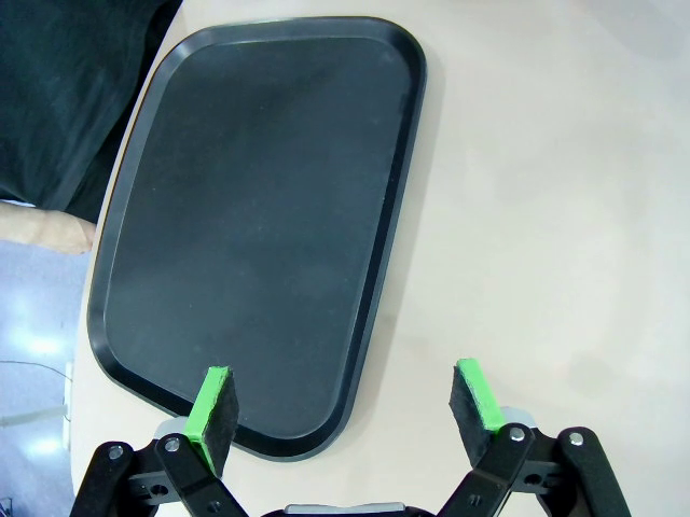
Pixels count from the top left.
Guess how far point (60, 419) is from the lens. Answer in mm. Leave out the unit.

1469

Give me the range from the camera to point (55, 430). Answer in mm. Leave out the unit.

1485

What is the distance between the camera and point (201, 407) in mm? Leave out the unit.

110

What depth would a depth sensor at the camera report for point (198, 378) in mm? Leave out the unit.

287

In terms of depth, which comes first from the camera: point (632, 287) or point (175, 105)?

point (632, 287)

I want to know how far point (628, 366) is from the camera. Answer in mm. Leave out the unit.

208

